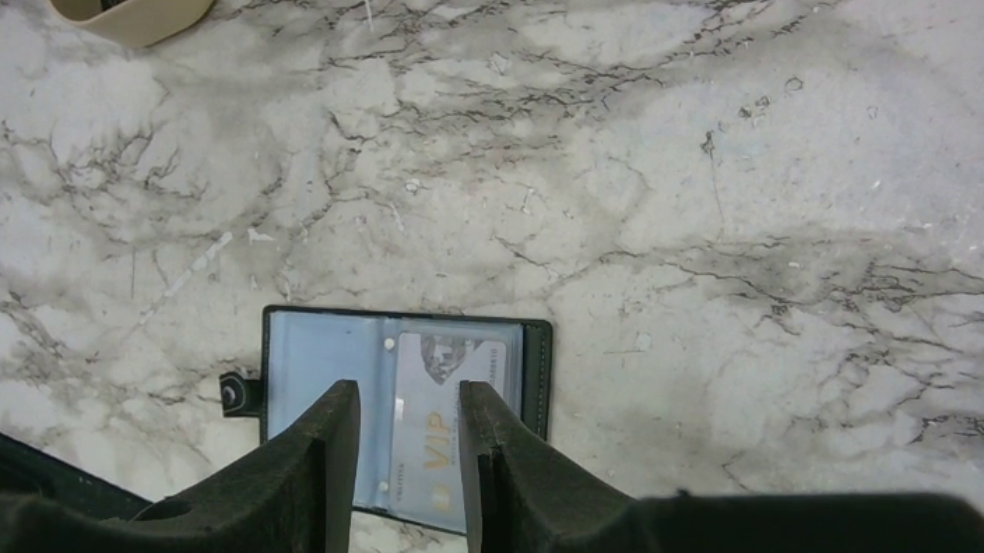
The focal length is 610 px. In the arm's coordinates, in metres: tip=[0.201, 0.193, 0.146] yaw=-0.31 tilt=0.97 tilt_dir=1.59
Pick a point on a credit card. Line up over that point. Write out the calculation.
Credit card: pixel (439, 359)
Where the gripper would land: (542, 363)
Gap right in the picture ≈ -0.048 m
Gap up in the picture ≈ 0.002 m
Picture right, in the arm's axes = (cos(yaw), sin(yaw)) = (cos(-0.31), sin(-0.31)) = (0.952, -0.305)
Picture up, in the arm's axes = (-sin(yaw), cos(yaw)) = (0.305, 0.952)
Move = gap right · picture right + gap up · picture up = -0.048 · (0.952, -0.305) + 0.002 · (0.305, 0.952) = (-0.045, 0.017) m
Goal = tip + move = (0.201, 0.193) + (-0.045, 0.017) = (0.156, 0.210) m
Distance to move = √((-0.045)² + 0.017²) = 0.048 m
Lined up before moving (within 0.02 m)? 0.048 ≥ 0.02, so no
